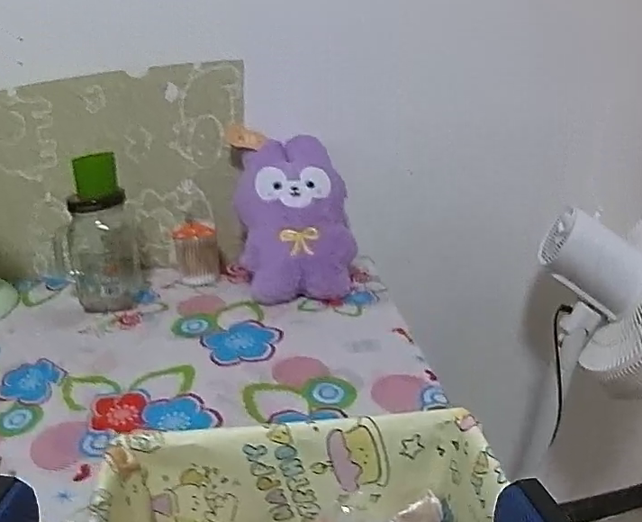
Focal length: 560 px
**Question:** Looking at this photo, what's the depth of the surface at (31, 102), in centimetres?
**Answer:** 66.0 centimetres

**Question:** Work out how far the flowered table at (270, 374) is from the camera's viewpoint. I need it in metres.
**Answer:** 0.501 metres

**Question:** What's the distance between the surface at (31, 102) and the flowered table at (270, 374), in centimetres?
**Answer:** 49.9 centimetres

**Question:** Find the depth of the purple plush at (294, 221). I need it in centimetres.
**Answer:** 64.3 centimetres

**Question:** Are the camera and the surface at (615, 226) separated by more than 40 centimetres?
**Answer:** yes

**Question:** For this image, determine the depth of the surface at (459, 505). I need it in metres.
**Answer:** 0.267 metres

